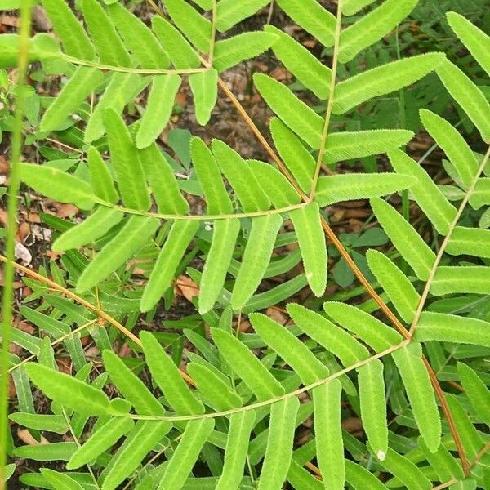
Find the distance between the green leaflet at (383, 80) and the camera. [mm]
391 mm
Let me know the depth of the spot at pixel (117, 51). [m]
0.370 m
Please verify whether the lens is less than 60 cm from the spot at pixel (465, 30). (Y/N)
Y
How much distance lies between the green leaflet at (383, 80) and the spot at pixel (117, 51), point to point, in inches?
4.2 in
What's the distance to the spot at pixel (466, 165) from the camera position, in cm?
41.5 cm
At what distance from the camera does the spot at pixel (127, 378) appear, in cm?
39.2 cm
